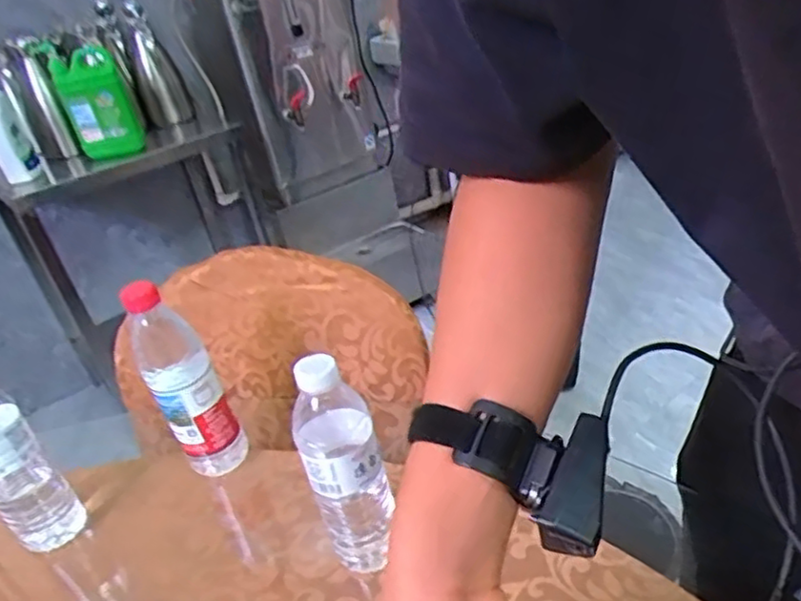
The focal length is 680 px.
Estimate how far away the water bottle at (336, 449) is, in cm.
56.9
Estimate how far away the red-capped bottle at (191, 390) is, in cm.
68.8
